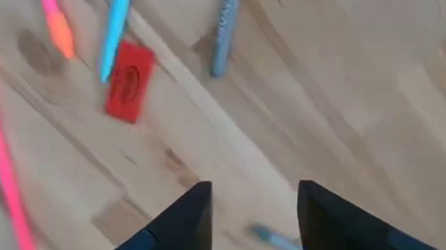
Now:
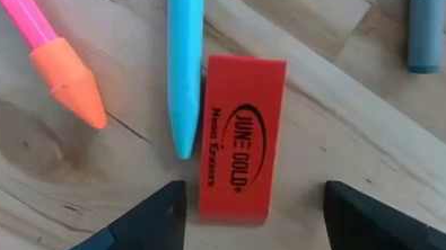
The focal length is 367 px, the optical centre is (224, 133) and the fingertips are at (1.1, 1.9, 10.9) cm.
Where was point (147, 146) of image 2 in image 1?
[88, 71]
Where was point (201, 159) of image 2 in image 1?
[109, 84]
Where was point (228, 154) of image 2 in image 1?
[121, 85]
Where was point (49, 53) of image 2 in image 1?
[54, 18]
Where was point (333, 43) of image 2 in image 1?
[180, 49]
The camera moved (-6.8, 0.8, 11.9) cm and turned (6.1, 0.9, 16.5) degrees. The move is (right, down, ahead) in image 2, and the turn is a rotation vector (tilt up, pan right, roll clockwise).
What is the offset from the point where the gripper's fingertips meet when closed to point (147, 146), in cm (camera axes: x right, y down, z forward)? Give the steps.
Same point in image 1: (88, 71)
Lens distortion: small
Corrected for the turn = (88, 71) rotated by (-6.1, -0.9, -16.5) degrees = (76, 152)
Shift in x = 76 - 147 = -71 px
Pixels from centre = 76 - 224 = -148 px
Depth = (focal length * move right - pixels from centre * move ahead) / shift = (367 * (-6.8) - (-148) * 11.9) / (-71) = (-2495.6 - (-1761.2)) / (-71) = -734.4 / (-71) = 10.3 cm
Right of the camera = (x - centre x) * depth / focal length = (147 - 224) * 10.3 / 367 = -2.2 cm
Down from the camera = (y - centre y) * depth / focal length = (146 - 133) * 10.3 / 367 = 0.4 cm
From the fingertips = (right, down, depth) - fingertips = (-2.2, 0.4, 10.3) - (1.1, 1.9, 10.9) = (-3.3, -1.5, -0.6) cm
Between the fingers? maybe
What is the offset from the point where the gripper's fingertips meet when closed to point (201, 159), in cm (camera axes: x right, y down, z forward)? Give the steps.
Same point in image 1: (109, 84)
Lens distortion: small
Corrected for the turn = (109, 84) rotated by (-6.1, -0.9, -16.5) degrees = (100, 158)
Shift in x = 100 - 201 = -101 px
Pixels from centre = 100 - 224 = -124 px
Depth = (focal length * move right - pixels from centre * move ahead) / shift = (367 * (-6.8) - (-124) * 11.9) / (-101) = (-2495.6 - (-1475.6)) / (-101) = -1020 / (-101) = 10.1 cm
Right of the camera = (x - centre x) * depth / focal length = (201 - 224) * 10.1 / 367 = -0.6 cm
Down from the camera = (y - centre y) * depth / focal length = (159 - 133) * 10.1 / 367 = 0.7 cm
From the fingertips = (right, down, depth) - fingertips = (-0.6, 0.7, 10.1) - (1.1, 1.9, 10.9) = (-1.7, -1.2, -0.8) cm
Between the fingers? maybe
